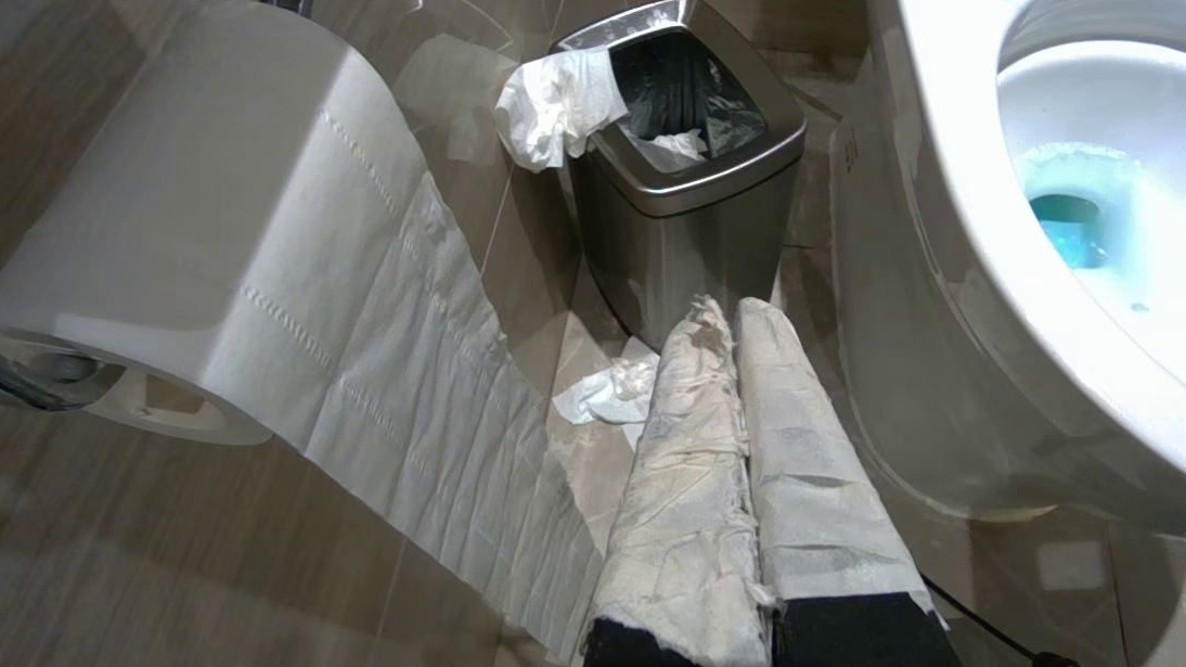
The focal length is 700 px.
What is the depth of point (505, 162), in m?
0.583
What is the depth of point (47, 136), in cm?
19.5
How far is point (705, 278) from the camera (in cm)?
70.4
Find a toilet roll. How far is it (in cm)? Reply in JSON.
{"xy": [240, 260], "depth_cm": 15.3}
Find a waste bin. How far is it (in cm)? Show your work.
Pixel: (683, 228)
Endpoints: (574, 190), (802, 149)
Size in the image = sqrt((802 - 574)^2 + (190 - 149)^2) = 232 px
Physical size: about 21.7 cm
Distance from the camera = focal length * physical size / size in the image = 700 * 21.7 / 232 = 65.5 cm
